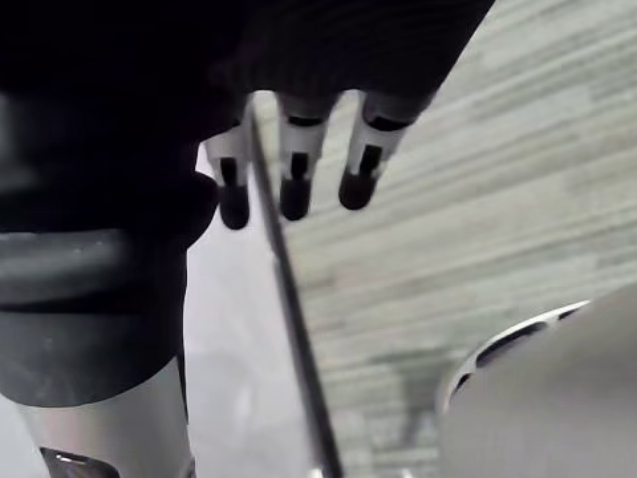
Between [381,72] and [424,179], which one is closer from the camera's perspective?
[381,72]

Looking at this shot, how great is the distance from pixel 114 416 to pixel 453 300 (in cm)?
52.0

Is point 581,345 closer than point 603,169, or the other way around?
point 581,345

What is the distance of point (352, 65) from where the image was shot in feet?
0.227

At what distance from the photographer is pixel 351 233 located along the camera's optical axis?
60.5 centimetres

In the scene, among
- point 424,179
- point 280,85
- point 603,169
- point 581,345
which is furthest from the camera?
point 424,179

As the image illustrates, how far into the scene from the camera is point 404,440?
0.524 meters

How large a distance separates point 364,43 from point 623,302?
13.6cm

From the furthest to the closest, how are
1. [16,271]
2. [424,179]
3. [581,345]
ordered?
[424,179] → [581,345] → [16,271]

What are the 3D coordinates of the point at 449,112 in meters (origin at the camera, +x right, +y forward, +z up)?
(0.177, 0.575, 0.171)

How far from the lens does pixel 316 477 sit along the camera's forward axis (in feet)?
1.775

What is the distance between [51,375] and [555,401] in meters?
0.142

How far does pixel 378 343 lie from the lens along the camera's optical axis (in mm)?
561

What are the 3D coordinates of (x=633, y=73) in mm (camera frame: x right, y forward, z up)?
(359, 493, 187)

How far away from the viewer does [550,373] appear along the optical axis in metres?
0.139

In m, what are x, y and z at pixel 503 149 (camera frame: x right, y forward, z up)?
(0.234, 0.536, 0.112)

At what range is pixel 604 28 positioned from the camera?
516 millimetres

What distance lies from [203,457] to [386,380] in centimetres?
27.1

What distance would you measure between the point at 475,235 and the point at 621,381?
0.433m

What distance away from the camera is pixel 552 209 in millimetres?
500

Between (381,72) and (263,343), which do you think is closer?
(381,72)

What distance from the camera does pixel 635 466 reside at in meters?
0.104
